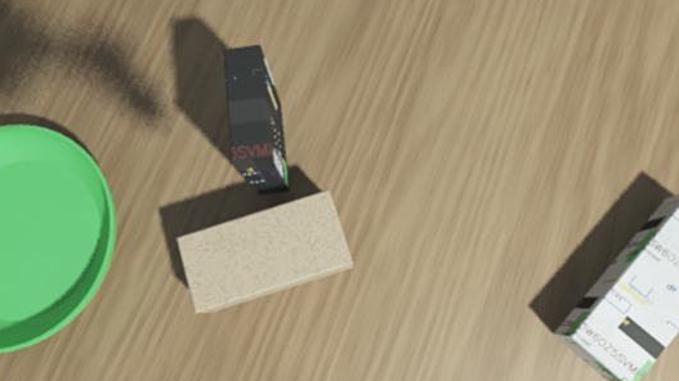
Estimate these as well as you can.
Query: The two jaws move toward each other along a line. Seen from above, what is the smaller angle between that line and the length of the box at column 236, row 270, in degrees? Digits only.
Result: 18
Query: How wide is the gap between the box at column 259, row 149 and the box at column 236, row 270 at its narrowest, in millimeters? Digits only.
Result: 14
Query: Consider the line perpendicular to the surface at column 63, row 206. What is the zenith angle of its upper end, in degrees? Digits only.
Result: 0
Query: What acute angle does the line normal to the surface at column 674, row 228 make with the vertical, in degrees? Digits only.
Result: 0
